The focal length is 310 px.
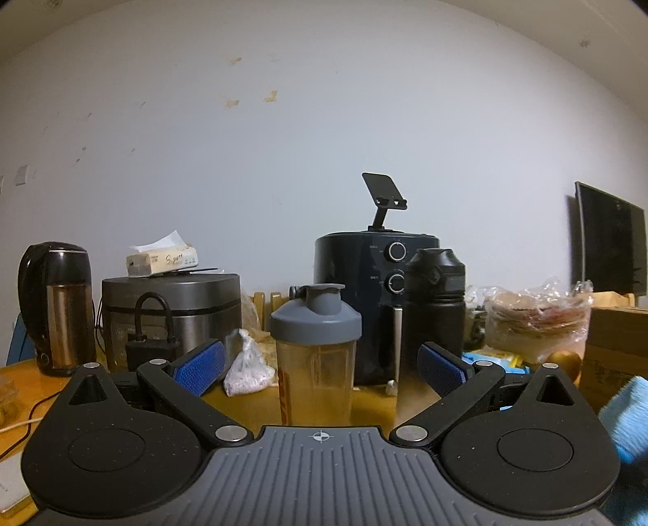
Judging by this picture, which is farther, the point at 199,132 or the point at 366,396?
the point at 199,132

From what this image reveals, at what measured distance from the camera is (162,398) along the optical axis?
7.3 cm

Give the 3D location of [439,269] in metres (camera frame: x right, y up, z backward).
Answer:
(0.117, -0.006, -0.294)

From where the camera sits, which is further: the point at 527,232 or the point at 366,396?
the point at 527,232

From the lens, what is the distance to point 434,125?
1041 millimetres

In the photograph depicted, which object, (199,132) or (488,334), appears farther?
(199,132)

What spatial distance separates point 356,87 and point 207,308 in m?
0.959

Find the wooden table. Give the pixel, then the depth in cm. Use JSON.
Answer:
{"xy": [372, 406], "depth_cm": 45.0}

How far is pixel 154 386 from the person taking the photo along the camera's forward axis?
7.8cm

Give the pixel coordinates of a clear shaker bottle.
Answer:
(315, 357)

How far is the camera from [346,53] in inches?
39.56

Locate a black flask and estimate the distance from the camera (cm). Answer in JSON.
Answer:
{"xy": [436, 307], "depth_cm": 29.7}

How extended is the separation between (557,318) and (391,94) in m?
0.964

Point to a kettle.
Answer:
[56,307]

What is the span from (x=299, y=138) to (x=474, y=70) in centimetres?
90.9

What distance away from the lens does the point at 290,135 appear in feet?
3.205

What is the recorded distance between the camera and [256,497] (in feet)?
0.130

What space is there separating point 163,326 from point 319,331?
28.0 cm

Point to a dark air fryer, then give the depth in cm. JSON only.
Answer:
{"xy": [375, 283], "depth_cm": 53.4}

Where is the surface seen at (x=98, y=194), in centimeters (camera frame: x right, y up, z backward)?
(-83.5, 26.3, -88.5)

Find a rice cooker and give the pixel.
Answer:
[174,306]

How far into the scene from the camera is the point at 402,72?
1.030m

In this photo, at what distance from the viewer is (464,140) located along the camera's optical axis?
3.460 ft
